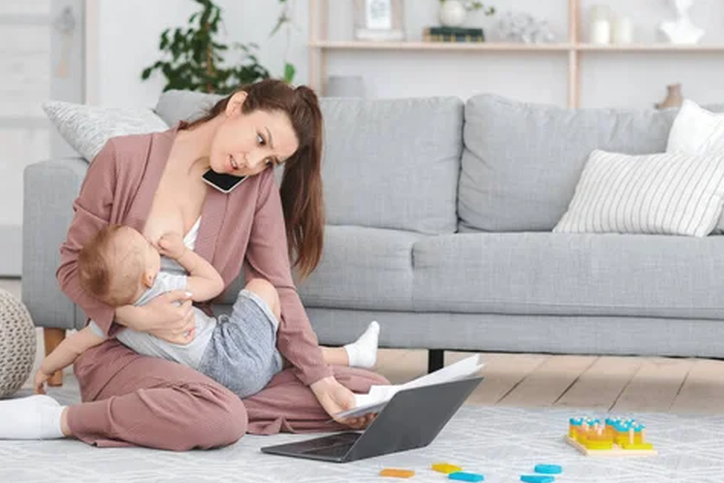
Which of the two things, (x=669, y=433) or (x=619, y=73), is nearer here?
(x=669, y=433)

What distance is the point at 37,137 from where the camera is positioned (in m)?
6.41

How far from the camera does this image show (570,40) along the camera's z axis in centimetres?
594

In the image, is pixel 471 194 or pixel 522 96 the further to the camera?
pixel 522 96

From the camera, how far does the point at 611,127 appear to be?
13.3 feet

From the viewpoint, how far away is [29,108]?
21.0 ft

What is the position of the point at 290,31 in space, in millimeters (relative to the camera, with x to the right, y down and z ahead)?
(-320, -938, 6355)

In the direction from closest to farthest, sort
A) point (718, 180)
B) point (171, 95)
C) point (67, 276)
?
1. point (67, 276)
2. point (718, 180)
3. point (171, 95)

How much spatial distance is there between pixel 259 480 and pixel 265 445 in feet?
1.15

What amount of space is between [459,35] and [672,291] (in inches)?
113

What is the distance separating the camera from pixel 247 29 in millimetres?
6383

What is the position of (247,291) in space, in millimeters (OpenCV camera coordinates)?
(-244, 107, 3041)

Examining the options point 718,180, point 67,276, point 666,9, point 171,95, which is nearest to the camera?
point 67,276

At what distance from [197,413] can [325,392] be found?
32 centimetres

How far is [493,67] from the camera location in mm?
6239

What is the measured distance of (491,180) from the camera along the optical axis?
13.3 ft

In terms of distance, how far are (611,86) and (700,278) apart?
288 cm

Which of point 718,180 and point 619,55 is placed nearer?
point 718,180

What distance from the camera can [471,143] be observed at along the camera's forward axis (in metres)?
4.13

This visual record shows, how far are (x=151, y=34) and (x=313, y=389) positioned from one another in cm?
373

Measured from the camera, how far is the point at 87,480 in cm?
255

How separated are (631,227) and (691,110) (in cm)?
45

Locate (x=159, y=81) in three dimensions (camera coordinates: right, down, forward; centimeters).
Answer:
(-92, -73, 645)
